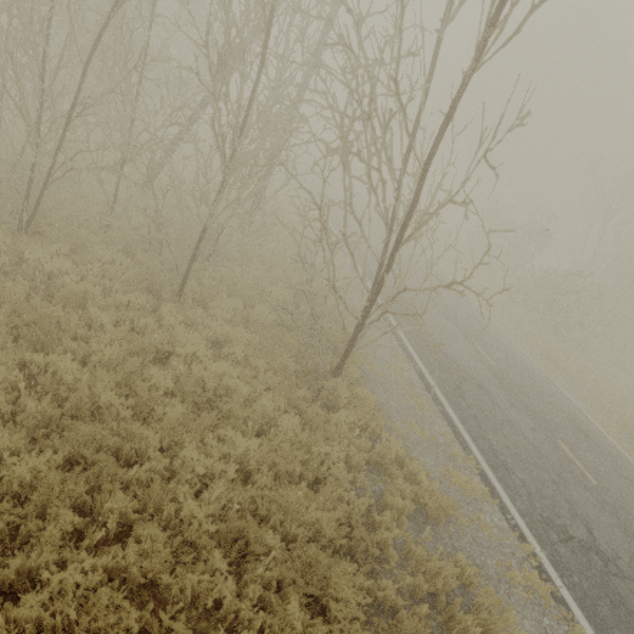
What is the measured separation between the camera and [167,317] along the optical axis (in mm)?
8821

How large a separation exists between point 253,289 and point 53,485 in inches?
306

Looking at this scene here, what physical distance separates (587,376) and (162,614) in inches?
820

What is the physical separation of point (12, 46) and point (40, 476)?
6.87 meters

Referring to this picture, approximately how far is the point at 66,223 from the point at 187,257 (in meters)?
3.04

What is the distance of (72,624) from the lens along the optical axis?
399cm

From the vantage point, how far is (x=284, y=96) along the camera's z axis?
10.7 metres

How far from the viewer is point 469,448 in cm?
1066

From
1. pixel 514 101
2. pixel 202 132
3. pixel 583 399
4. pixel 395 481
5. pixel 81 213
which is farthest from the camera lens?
pixel 514 101

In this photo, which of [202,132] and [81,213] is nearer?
[81,213]

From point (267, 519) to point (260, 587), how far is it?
3.62 ft

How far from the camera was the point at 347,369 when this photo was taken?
35.0 ft

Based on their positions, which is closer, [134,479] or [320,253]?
[134,479]

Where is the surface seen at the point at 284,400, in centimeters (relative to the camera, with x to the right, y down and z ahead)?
(-65, 162, 859)

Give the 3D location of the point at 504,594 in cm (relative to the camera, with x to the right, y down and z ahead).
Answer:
(296, 447, 735)

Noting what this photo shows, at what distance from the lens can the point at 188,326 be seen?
960 cm

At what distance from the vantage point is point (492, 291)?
90.3ft

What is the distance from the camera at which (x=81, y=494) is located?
5119 millimetres

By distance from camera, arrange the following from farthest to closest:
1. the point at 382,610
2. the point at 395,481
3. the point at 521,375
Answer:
the point at 521,375 > the point at 395,481 > the point at 382,610

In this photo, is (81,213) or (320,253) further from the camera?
(320,253)
